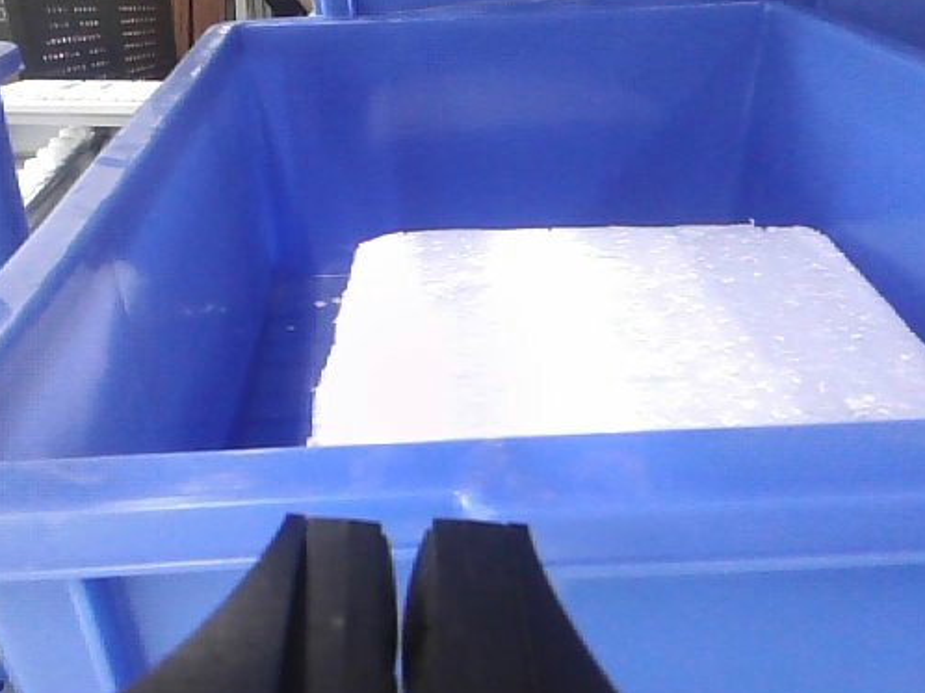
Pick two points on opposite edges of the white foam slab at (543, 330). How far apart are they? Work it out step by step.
Actual size ≈ 23.6 cm
Edges: (334, 340), (896, 315)
Apparent size = sqrt((896 - 334)^2 + (340 - 315)^2) = 563 px
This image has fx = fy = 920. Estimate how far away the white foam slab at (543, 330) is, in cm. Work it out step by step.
Depth = focal length * actual size / apparent size = 920 * 23.6 / 563 = 38.6 cm
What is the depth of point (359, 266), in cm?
46.9
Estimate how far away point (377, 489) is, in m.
0.16
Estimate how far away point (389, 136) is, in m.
0.59
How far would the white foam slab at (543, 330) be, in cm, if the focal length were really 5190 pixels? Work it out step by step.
Depth = focal length * actual size / apparent size = 5190 * 23.6 / 563 = 217.6 cm
